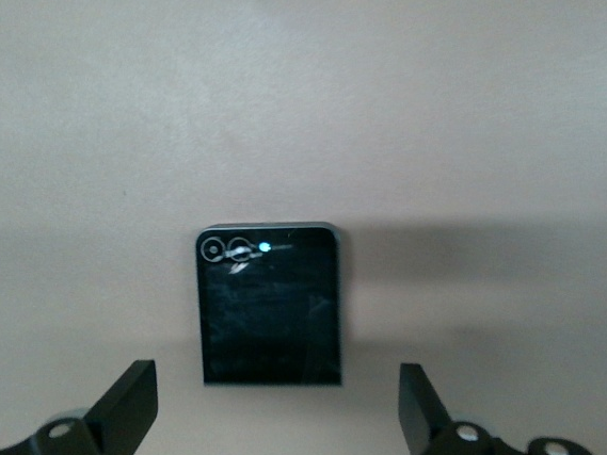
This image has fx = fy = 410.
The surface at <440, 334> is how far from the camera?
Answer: Estimated at 212 millimeters.
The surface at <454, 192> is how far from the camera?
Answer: Estimated at 202 millimeters.
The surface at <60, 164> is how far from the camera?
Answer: Estimated at 218 millimeters.
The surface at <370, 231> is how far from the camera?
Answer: Estimated at 208 millimeters.
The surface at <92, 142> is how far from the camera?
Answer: Estimated at 214 millimeters.
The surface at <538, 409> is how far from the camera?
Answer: Estimated at 213 millimeters.
